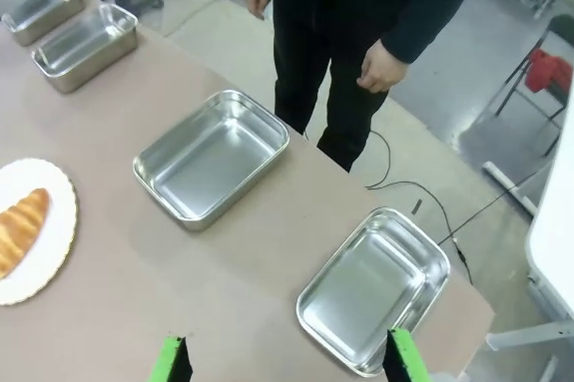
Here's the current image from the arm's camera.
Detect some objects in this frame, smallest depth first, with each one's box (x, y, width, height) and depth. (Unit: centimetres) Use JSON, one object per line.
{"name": "rectangular metal tray", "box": [296, 207, 154, 170], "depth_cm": 45.5}
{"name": "rectangular metal tray", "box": [133, 90, 156, 140], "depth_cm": 49.3}
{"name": "rectangular metal tray", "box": [32, 4, 106, 89], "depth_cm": 55.2}
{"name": "red cloth", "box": [525, 49, 48, 44], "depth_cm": 134.4}

